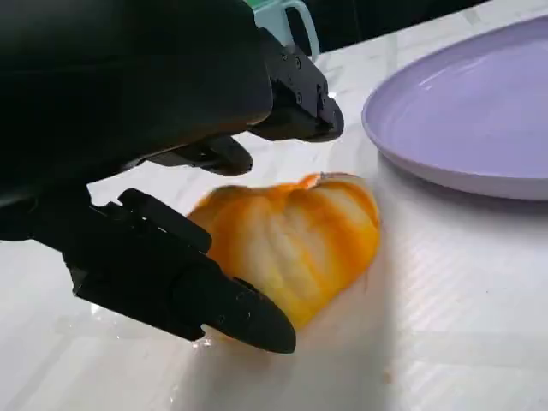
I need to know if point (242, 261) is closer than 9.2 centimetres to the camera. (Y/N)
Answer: N
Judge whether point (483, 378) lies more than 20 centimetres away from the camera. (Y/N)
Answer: N
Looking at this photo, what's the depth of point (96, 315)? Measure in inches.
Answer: 8.6
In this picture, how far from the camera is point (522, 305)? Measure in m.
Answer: 0.123
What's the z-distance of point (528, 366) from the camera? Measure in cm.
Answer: 10.8
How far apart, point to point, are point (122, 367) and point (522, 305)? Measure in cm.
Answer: 18.7
